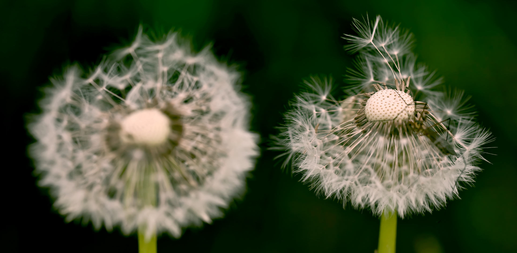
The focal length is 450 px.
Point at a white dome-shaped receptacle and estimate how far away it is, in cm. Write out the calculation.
Location: (389, 106)
Endpoints: (364, 107), (414, 105)
Size in the image = √((414 - 364)² + (107 - 105)²) = 50 px
True size ≈ 1.0 cm
Depth = focal length · true size / size in the image = 450 · 1.0 / 50 = 9.0 cm
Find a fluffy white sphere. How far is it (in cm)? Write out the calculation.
Location: (145, 139)
Endpoints: (33, 157), (247, 122)
Size in the image = √((247 - 33)² + (157 - 122)²) = 217 px
True size ≈ 4.5 cm
Depth = focal length · true size / size in the image = 450 · 4.5 / 217 = 9.3 cm
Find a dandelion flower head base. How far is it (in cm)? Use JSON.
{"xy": [145, 127], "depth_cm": 8.7}
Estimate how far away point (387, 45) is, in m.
0.11
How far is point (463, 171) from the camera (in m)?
0.09
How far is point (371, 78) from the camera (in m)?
0.11
